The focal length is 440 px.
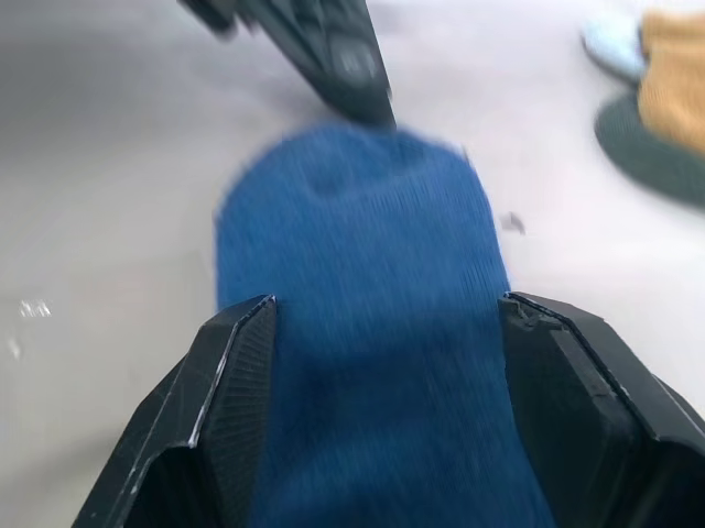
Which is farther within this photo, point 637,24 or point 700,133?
point 637,24

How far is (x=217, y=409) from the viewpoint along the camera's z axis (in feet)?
0.209

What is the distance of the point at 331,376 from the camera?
95mm

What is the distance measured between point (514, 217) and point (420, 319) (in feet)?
0.249

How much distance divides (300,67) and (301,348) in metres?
0.097

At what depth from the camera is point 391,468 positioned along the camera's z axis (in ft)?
0.286

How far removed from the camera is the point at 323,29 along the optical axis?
138 millimetres

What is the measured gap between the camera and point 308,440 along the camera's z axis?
0.091 meters

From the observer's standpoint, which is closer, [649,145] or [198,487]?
[198,487]

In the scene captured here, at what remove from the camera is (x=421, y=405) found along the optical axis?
0.305ft

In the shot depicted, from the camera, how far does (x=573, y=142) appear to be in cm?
18.8

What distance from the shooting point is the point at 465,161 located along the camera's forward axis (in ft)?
0.402

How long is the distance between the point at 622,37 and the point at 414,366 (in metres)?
0.250

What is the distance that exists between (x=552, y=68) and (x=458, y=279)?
0.181m

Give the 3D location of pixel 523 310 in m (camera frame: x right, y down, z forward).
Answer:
(0.036, 0.010, 0.088)

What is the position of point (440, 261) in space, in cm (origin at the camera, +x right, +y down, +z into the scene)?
(2.2, -0.1, 10.4)

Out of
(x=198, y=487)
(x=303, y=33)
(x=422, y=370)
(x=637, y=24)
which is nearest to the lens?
(x=198, y=487)

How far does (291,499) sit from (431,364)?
0.040 m

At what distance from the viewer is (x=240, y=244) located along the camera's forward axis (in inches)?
4.32

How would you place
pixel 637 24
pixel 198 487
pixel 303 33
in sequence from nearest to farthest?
1. pixel 198 487
2. pixel 303 33
3. pixel 637 24

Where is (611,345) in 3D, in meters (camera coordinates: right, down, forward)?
(0.042, 0.013, 0.069)

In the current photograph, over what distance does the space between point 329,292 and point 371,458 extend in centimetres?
3.6

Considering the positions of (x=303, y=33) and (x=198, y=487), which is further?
(x=303, y=33)
